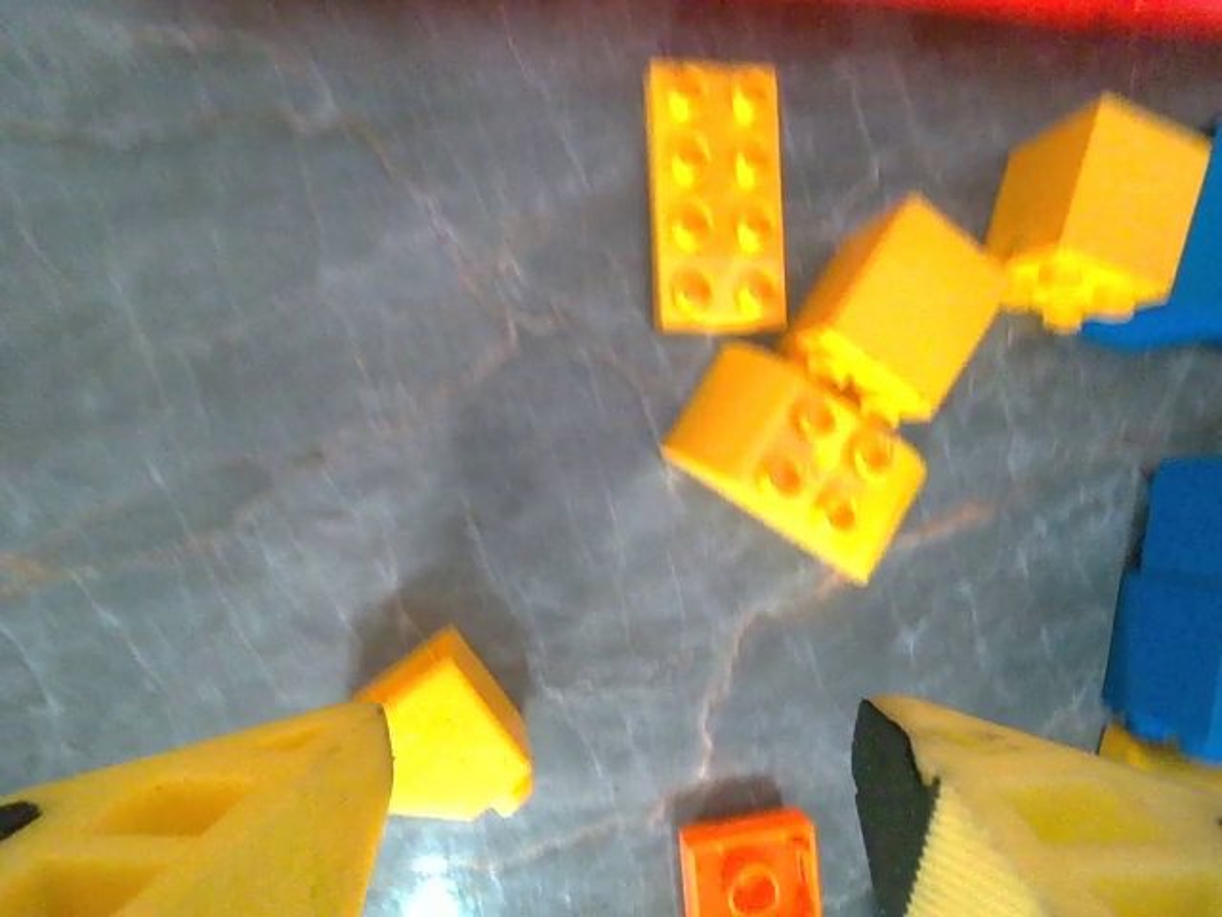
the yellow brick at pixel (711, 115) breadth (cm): 3
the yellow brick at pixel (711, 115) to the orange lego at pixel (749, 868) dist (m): 0.18
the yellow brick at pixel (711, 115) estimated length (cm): 6
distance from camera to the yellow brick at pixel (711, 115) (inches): 7
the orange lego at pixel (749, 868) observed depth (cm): 18
